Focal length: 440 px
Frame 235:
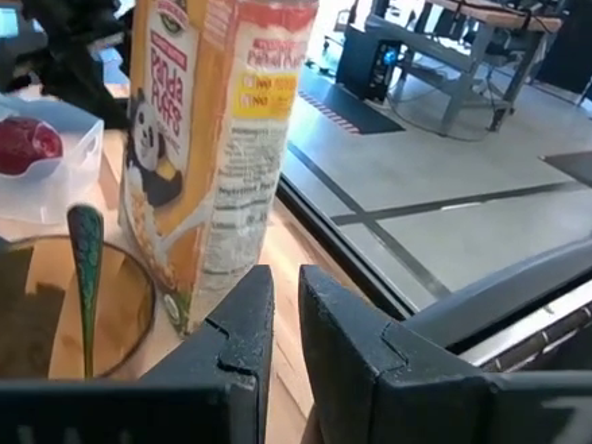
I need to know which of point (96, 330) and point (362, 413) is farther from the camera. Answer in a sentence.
Between point (96, 330) and point (362, 413), the object deeper in the scene is point (96, 330).
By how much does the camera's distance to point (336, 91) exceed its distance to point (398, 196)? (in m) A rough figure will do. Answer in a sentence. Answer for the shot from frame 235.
Relative to the camera, point (336, 91) is deeper than point (398, 196) by 1.2 m.
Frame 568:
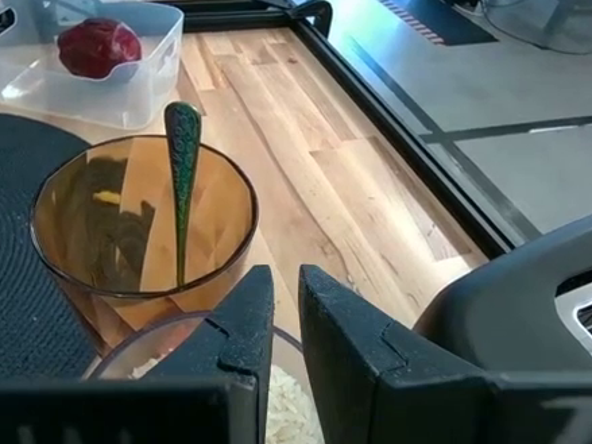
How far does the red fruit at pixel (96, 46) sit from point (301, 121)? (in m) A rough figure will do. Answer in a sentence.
Measured in 3D, the distance from point (301, 121) to the red fruit at pixel (96, 46) is 0.2 m.
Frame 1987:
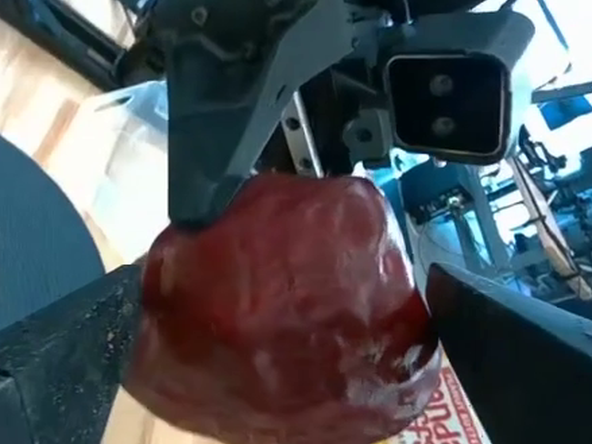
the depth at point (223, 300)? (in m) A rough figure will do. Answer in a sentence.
From the viewpoint of this photo, point (223, 300) is 0.1 m away.
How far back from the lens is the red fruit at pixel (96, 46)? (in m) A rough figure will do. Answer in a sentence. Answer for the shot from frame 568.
The red fruit at pixel (96, 46) sits 0.4 m from the camera.
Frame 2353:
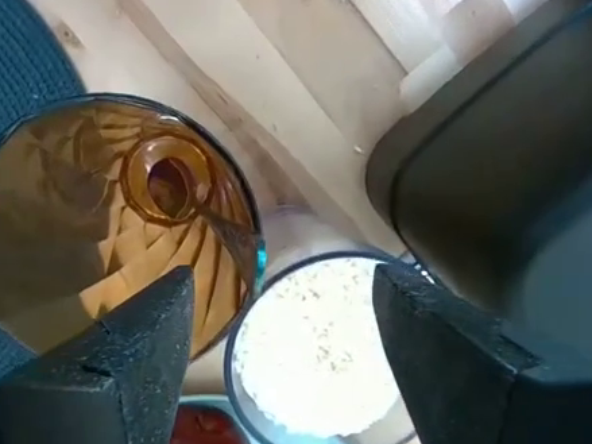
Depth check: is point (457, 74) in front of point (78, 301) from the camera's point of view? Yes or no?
No.
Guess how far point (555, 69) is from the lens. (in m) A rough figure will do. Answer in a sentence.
The camera is separated from point (555, 69) by 0.2 m.
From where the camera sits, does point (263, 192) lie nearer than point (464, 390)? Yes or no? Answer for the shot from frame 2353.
No.
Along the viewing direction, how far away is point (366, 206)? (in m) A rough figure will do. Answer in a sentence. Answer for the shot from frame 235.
From where the picture was taken, point (366, 206) is about 2.3 m away.
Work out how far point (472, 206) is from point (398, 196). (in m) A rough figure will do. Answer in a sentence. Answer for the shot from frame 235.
Taking depth into account, point (472, 206) and point (398, 196) are 0.4 m apart.
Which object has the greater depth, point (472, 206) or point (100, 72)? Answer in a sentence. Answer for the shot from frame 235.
Comparing how far point (472, 206) and point (100, 72) are from the camera, the farther is point (472, 206).
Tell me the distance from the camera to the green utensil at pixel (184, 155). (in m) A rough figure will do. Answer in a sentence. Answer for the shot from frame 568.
Looking through the camera, the green utensil at pixel (184, 155) is about 0.2 m away.
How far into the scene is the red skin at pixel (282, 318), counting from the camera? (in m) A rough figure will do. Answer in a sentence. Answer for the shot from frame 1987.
Along the camera's viewing axis, the red skin at pixel (282, 318) is 0.1 m out.
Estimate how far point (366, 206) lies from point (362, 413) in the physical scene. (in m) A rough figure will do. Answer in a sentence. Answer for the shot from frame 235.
The direct distance between point (362, 413) and point (366, 206) works out to 2.3 m.
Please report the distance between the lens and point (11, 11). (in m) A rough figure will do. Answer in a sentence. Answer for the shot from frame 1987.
The distance between the lens and point (11, 11) is 0.4 m.
